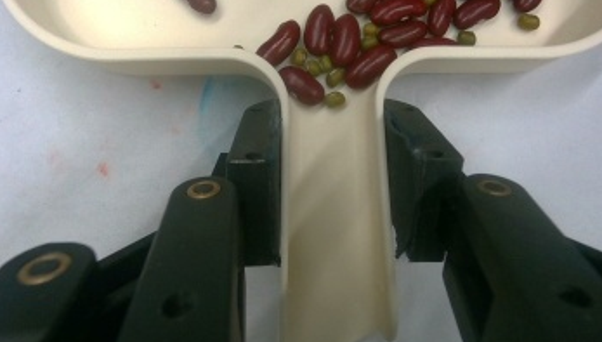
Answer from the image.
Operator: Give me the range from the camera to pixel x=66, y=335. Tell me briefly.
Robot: 0.042 metres or so.
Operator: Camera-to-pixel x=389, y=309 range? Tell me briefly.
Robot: Looks like 0.095 metres.
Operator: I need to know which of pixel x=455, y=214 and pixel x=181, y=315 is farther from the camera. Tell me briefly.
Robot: Pixel x=455, y=214 is farther.
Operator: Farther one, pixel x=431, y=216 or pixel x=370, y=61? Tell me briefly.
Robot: Looks like pixel x=370, y=61.
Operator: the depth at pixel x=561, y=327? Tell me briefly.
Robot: Around 0.040 metres.
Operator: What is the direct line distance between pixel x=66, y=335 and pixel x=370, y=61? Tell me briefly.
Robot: 0.087 metres
